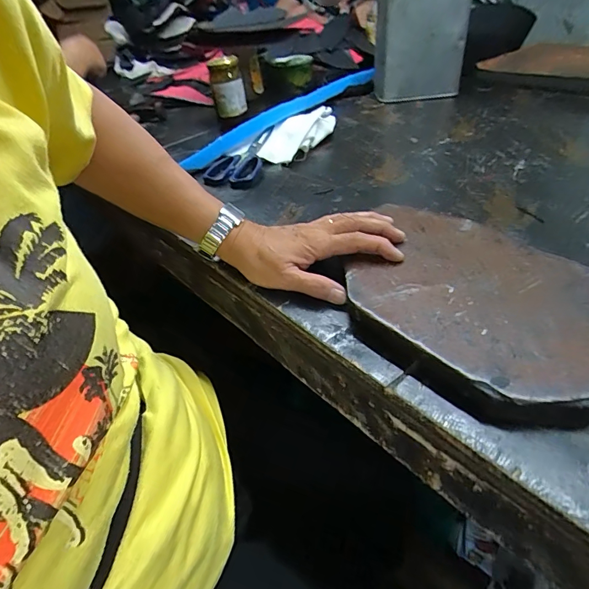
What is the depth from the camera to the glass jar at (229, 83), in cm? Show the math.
Edges: (220, 56), (234, 118)
Actual size parallel to the image plane ≈ 12.8 cm
Size in pixels = √((234 − 220)² + (118 − 56)²) = 64 px
Focal length ≈ 400 px
Distance from the camera = focal length × actual size ÷ size in pixels = 400 × 12.8 ÷ 64 = 80.0 cm
